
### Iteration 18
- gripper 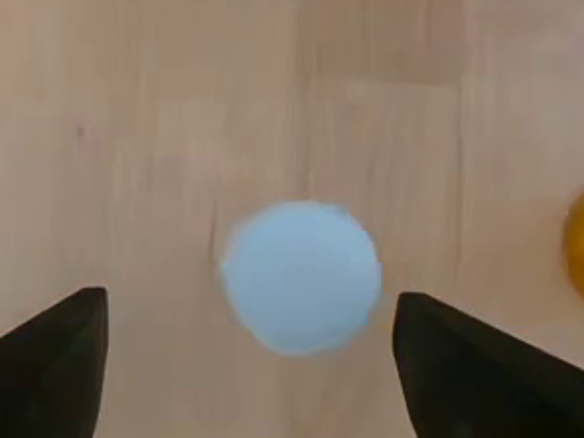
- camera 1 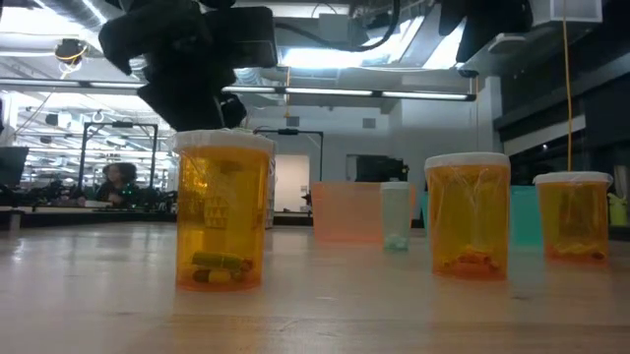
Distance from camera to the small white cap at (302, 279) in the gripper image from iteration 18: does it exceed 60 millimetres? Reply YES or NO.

YES


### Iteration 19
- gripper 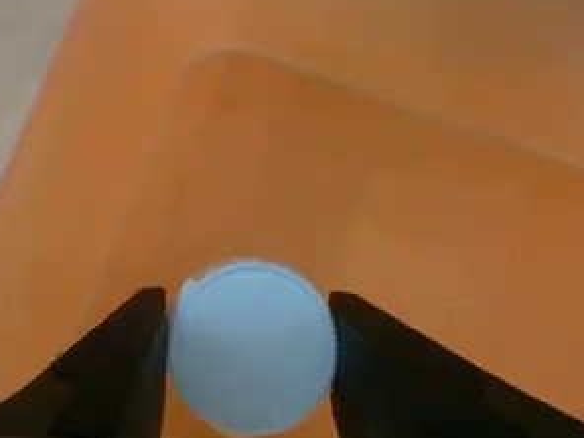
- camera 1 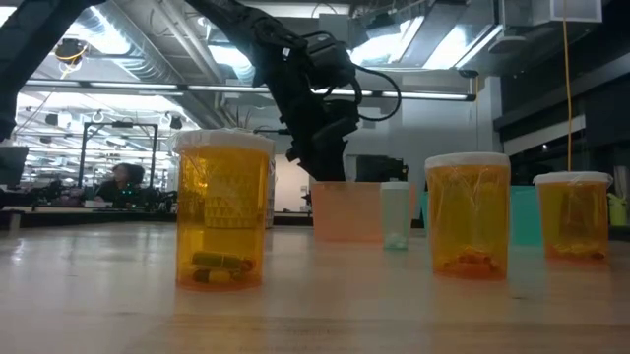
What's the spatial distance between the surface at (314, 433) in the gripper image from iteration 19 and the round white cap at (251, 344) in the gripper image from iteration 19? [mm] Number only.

78

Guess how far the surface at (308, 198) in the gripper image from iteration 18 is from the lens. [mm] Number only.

175

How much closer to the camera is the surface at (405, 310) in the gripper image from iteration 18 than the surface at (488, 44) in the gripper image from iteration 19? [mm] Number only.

90

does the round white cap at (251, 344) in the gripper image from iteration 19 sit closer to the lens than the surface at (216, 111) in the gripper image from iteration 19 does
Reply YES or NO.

YES

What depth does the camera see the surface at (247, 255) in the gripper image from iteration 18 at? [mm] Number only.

107

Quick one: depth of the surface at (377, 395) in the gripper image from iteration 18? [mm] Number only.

172

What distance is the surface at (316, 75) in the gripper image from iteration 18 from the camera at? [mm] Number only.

179

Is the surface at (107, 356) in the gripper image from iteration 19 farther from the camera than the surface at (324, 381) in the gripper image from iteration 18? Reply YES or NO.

NO

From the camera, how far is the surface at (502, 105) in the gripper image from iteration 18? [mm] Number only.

186

